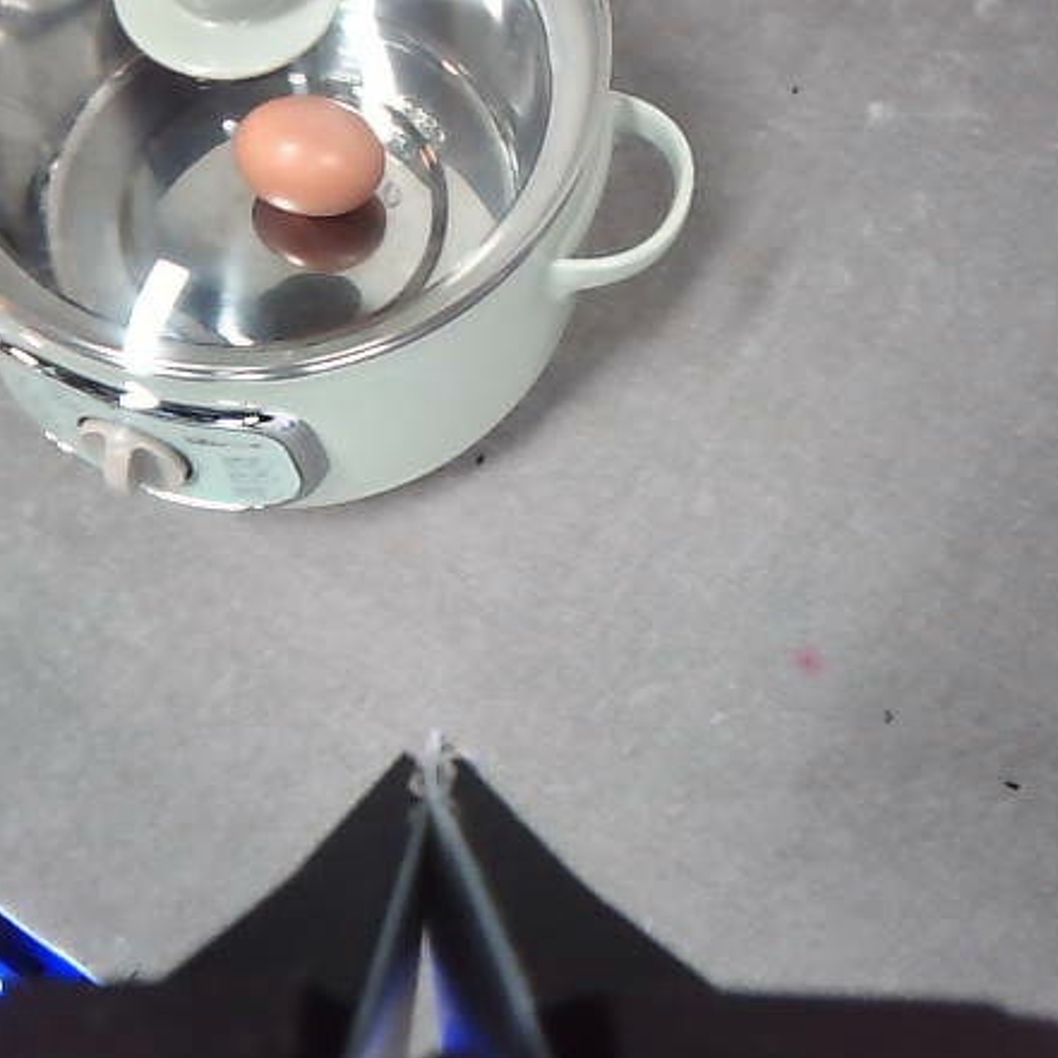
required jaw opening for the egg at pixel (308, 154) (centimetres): 5.1
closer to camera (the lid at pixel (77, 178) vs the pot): pot
